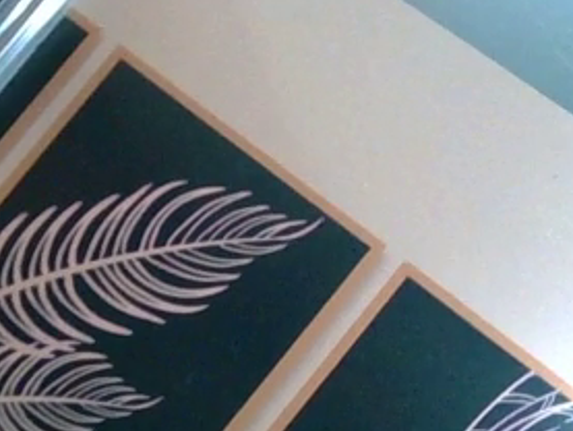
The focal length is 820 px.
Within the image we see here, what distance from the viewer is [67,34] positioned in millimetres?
811

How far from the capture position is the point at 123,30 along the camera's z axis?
811 millimetres

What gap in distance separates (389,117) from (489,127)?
89 millimetres

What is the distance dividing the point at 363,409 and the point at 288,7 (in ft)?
1.26

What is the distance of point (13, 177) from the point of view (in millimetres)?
783

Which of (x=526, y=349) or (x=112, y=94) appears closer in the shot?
(x=526, y=349)

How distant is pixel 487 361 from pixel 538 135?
8.21 inches

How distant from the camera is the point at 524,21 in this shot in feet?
9.32

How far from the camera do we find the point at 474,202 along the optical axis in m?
0.77

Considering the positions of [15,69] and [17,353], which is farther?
[15,69]

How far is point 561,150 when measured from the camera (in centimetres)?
77.1

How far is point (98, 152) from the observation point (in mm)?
787

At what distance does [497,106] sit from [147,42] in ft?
1.10

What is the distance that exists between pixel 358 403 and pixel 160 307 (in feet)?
0.66

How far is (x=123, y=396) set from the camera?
2.427 ft

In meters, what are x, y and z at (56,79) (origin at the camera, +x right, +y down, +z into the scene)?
(-0.228, -0.134, 0.802)

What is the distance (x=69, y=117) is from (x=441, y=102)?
35.4 centimetres

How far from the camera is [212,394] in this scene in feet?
2.42

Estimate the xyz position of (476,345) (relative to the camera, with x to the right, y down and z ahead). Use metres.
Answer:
(0.166, 0.115, 0.742)

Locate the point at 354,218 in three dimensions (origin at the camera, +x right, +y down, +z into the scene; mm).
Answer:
(61, 4, 768)

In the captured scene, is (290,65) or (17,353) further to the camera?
(290,65)
